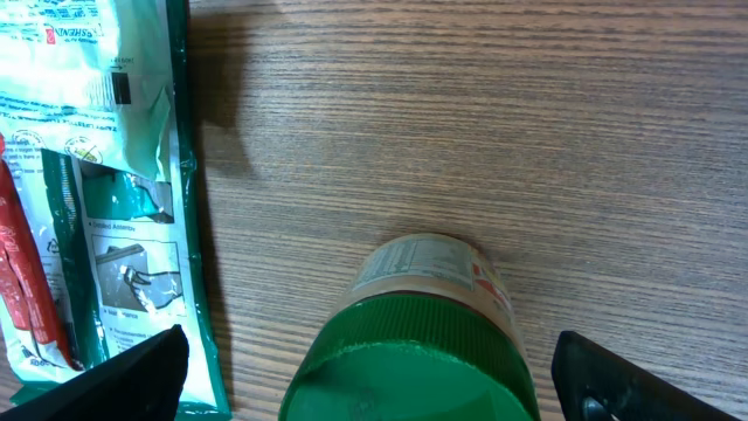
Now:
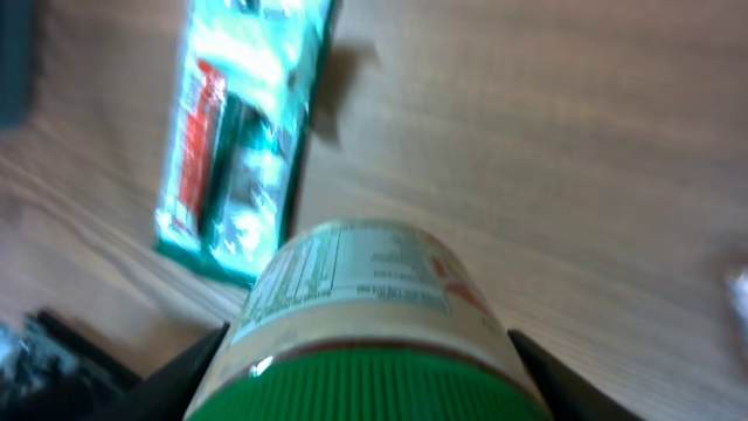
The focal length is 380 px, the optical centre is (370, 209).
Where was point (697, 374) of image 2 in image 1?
out of view
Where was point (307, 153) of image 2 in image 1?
[207, 197]
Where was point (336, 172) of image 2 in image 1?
[263, 222]
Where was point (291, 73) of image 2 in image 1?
[117, 76]
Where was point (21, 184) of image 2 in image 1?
out of view
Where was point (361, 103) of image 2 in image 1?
[272, 100]
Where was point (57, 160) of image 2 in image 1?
out of view
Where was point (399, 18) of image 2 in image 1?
out of view
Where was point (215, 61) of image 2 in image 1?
out of view
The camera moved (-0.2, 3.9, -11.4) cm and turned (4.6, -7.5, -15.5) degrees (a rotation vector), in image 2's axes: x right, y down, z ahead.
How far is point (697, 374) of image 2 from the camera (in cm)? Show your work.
Match in image 1: out of view, so can't triangulate
Estimated depth: about 21.8 cm
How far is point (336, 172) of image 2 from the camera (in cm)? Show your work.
Match in image 1: (263, 222)
Lens distortion: small
Corrected for the turn = (263, 222) rotated by (-4.6, 7.5, 15.5) degrees = (311, 230)
Shift in y = 230 - 172 = 58 px
Pixels from centre = 230 - 209 = 21 px
Depth = (focal length * move down - pixels from centre * move ahead) / shift = (380 * 3.9 - 21 * (-11.4)) / 58 = (1482 - (-239.4)) / 58 = 1721.4 / 58 = 29.7 cm
